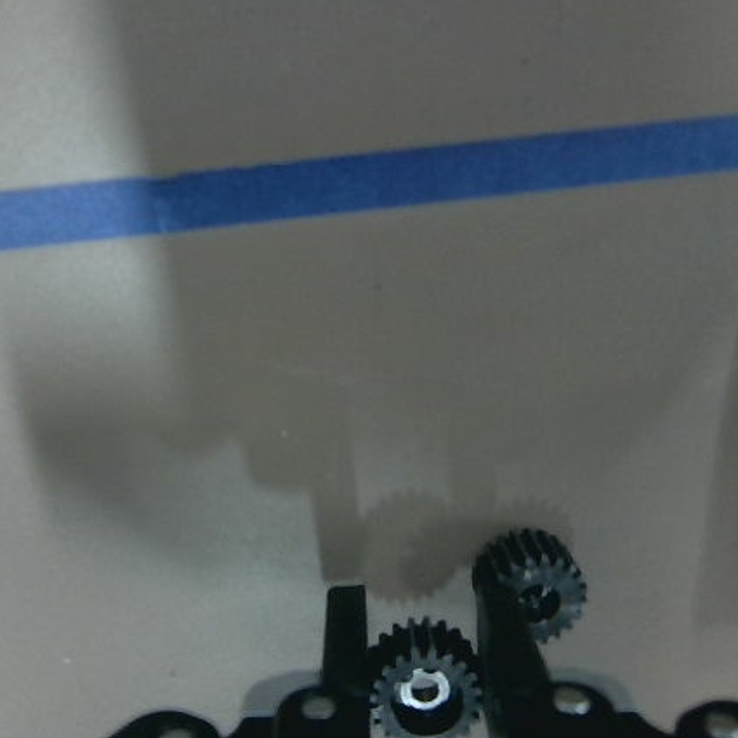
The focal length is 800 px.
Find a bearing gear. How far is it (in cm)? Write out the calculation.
Location: (530, 561)
Endpoints: (498, 537), (575, 619)
Apparent size = √((575 − 498)² + (619 − 537)²) = 112 px
True size ≈ 2.2 cm
Distance = focal length × true size ÷ apparent size = 800 × 2.2 ÷ 112 = 15.7 cm
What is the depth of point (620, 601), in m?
0.180
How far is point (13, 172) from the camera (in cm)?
13.3
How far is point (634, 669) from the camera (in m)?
0.188
